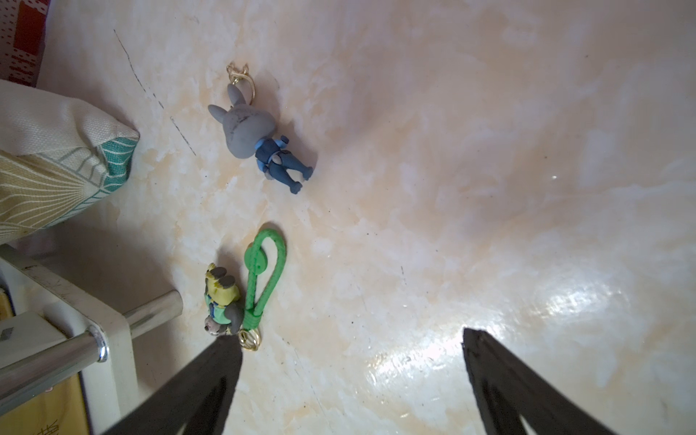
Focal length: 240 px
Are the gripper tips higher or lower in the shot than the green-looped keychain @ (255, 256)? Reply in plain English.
The gripper tips are lower in the shot.
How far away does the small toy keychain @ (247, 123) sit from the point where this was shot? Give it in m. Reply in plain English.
The camera is 0.150 m from the small toy keychain @ (247, 123).
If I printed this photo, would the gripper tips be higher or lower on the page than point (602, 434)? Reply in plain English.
The gripper tips are higher in the photo.
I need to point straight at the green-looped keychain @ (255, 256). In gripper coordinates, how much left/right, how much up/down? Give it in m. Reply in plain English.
The sideways and vertical offset from the gripper's axis to the green-looped keychain @ (255, 256) is 0.079 m to the left and 0.029 m down.
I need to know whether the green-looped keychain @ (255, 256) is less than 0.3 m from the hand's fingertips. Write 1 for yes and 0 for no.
1
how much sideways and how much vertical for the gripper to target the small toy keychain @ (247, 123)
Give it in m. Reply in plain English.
I'd say 0.065 m to the left and 0.068 m up.
